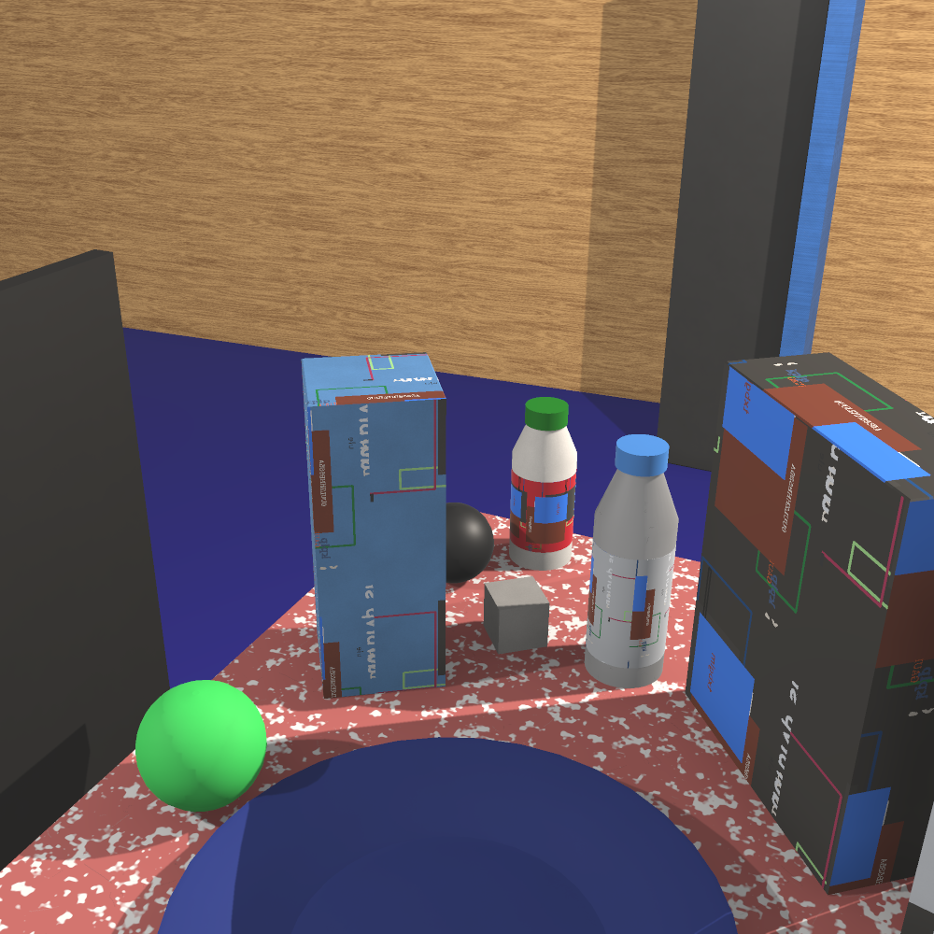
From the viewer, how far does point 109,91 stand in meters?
3.269

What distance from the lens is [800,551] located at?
0.528m

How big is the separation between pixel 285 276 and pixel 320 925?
9.693 feet

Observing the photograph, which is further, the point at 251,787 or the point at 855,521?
the point at 251,787

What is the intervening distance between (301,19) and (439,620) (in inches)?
105.88

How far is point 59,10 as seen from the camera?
321.6 cm

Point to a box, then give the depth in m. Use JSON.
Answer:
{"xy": [377, 520], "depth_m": 0.623}

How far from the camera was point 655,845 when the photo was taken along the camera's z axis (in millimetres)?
541

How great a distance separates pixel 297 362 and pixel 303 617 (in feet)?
8.683

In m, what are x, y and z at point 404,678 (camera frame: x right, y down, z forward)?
(-0.038, 0.128, 0.673)

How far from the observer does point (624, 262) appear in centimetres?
295.2

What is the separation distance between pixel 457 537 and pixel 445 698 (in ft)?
0.410

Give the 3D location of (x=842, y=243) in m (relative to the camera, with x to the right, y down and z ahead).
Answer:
(0.925, -0.552, 2.744)

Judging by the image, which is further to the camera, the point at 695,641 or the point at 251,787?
the point at 695,641

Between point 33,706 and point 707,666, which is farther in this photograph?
point 33,706

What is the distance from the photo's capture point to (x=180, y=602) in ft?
7.055

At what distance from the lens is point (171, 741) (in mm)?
550

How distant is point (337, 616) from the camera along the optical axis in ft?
2.118
